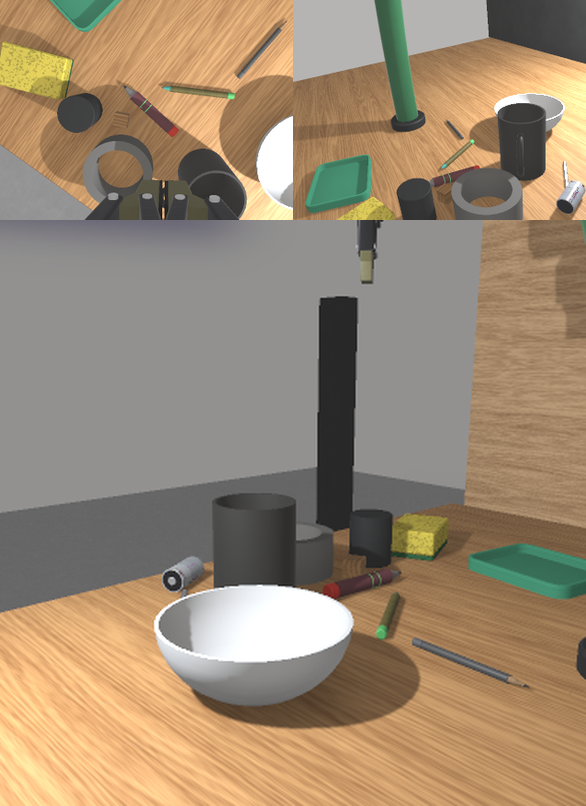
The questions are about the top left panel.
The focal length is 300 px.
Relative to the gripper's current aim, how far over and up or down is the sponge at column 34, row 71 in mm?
Left 188 millimeters / up 61 millimeters
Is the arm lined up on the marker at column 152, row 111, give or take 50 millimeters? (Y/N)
Y
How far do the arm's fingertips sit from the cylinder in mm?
Approximately 277 millimeters
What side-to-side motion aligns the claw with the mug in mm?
Right 81 millimeters
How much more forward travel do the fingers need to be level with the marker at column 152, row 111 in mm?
Approximately 298 millimeters
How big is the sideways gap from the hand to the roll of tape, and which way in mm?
Left 107 millimeters
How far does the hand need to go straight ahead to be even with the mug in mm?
Approximately 311 millimeters
